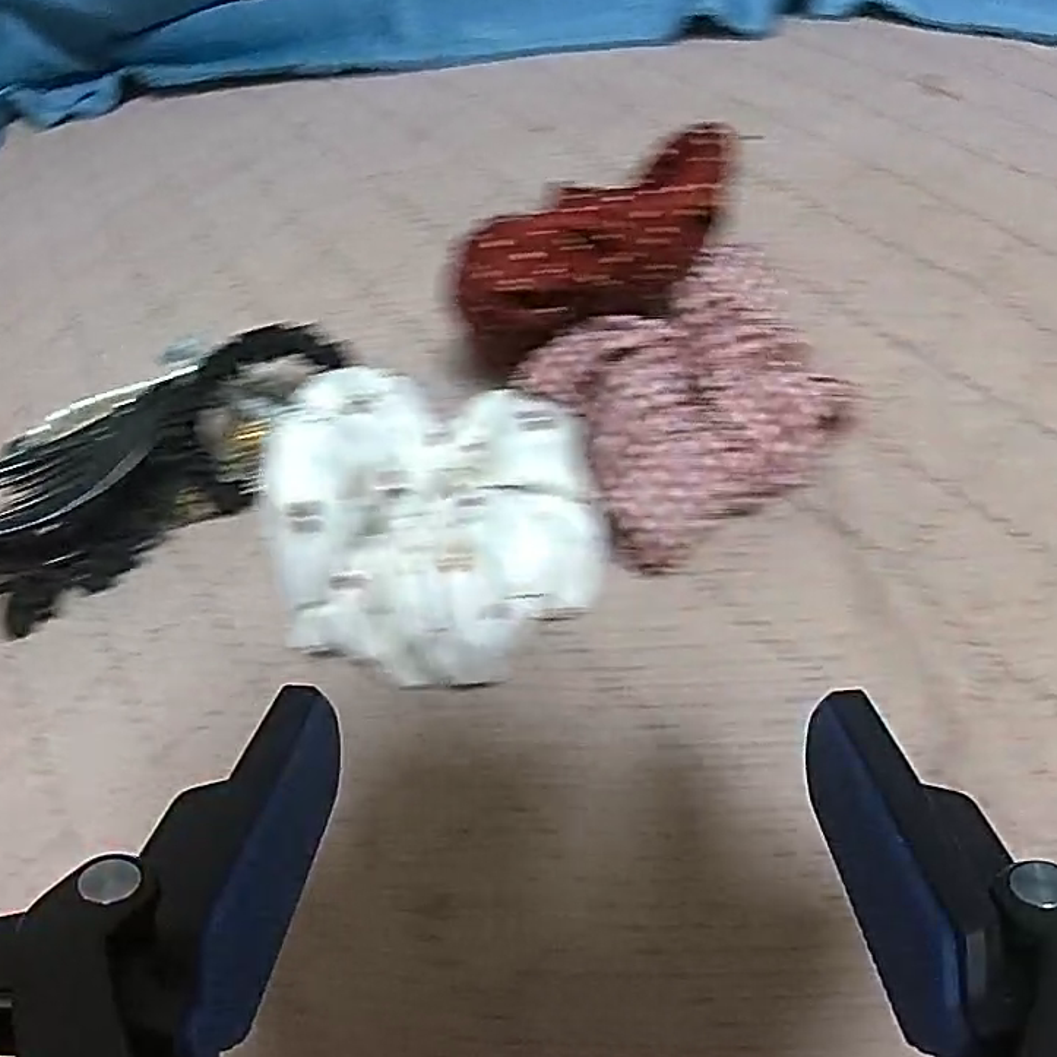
<question>Which would a vertical shutter slit moving right-to-left across the frame expose last, the white scrunchie located at 420,543 or the pink checked scrunchie located at 703,411?</question>
<answer>the white scrunchie</answer>
<question>Was the camera aimed too far left to have the pink checked scrunchie located at 703,411 centred?</question>
<answer>yes</answer>
